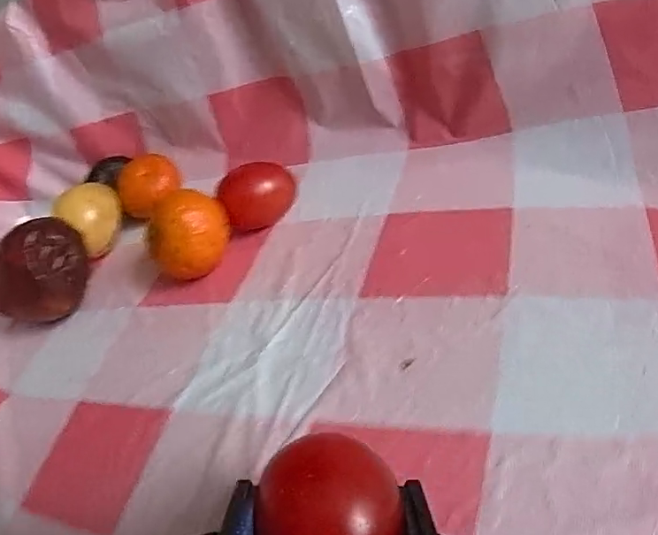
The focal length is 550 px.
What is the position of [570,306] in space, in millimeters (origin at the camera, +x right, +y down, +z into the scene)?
(80, 11, 168)

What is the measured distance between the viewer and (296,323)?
0.202 m

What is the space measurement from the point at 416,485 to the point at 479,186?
16.1 cm

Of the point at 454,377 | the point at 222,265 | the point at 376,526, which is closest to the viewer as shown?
the point at 376,526

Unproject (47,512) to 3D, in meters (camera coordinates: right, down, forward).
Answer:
(-0.104, 0.085, 0.165)

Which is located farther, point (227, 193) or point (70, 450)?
point (227, 193)

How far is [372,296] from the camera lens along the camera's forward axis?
0.200m

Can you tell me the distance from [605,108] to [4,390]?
0.321m

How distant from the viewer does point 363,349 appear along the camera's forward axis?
18.1 cm

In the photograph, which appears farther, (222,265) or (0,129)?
(0,129)

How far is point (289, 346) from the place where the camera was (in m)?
0.194

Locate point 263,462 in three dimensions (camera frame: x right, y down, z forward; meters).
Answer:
(-0.020, 0.059, 0.157)

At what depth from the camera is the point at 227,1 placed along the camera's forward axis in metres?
0.264

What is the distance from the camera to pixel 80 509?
16.2cm

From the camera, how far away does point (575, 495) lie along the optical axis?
11.8 centimetres

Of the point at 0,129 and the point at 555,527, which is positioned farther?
the point at 0,129

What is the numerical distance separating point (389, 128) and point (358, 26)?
5.8 cm

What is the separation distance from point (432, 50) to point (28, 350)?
25.4 cm

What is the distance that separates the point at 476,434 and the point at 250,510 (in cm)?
7.0

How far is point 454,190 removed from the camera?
0.786 feet

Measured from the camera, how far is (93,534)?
15.2 cm

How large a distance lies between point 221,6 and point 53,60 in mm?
133

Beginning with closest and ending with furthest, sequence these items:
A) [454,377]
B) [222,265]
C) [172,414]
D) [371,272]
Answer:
[454,377] < [172,414] < [371,272] < [222,265]
